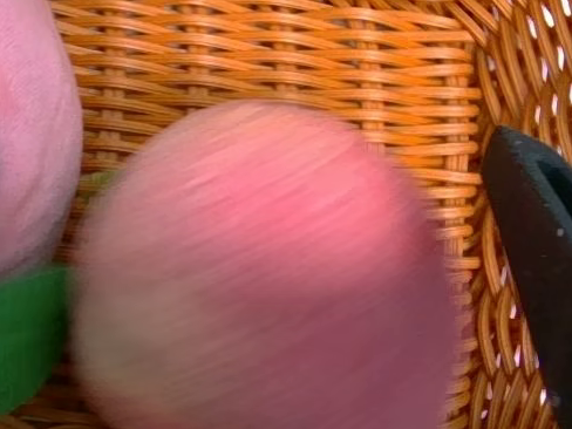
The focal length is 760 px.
Where along the depth axis is the small pink peach at [265, 302], counting from the camera, in cm?
Answer: roughly 13.2 cm
What depth does the camera see pixel [13, 53] at, in cm?
Answer: roughly 12.5 cm
Give me the depth of pixel [542, 220]. In cm, please.
Answer: roughly 11.5 cm
What is the Euclidean distance between pixel [542, 220] and the small pink peach at [265, 302], in cm?
Answer: roughly 4.6 cm
What's the camera's distance to pixel [89, 421], in cm?
Answer: roughly 18.5 cm
what depth is pixel [462, 392] at
In cm, please.
Answer: roughly 20.5 cm
